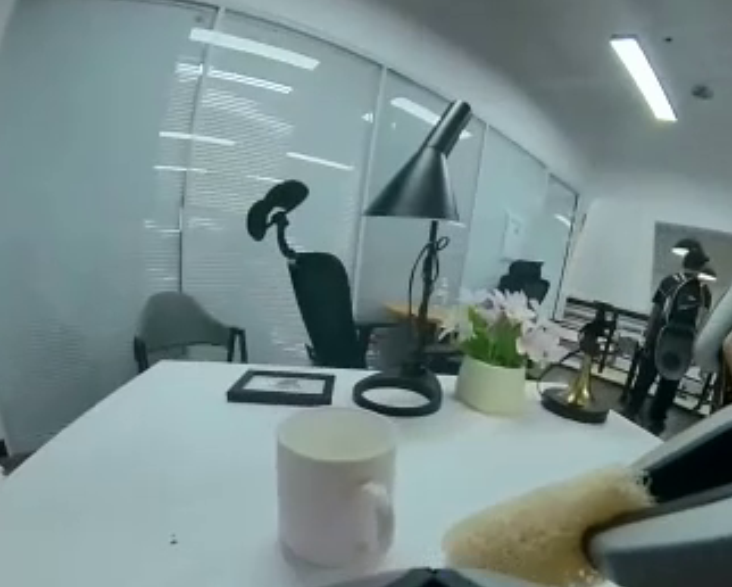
closer: the white worktop at pixel (128, 499) or the surface at (512, 403) - the white worktop at pixel (128, 499)
the cup at pixel (335, 483) distance to camera - 18.0cm
the cup at pixel (335, 483) ↔ the white worktop at pixel (128, 499) distance - 21.4cm
the surface at (344, 176) rearward offset from the surface at (546, 321) - 183.8cm
extra depth of the surface at (578, 110) over the surface at (219, 226) - 139.7cm
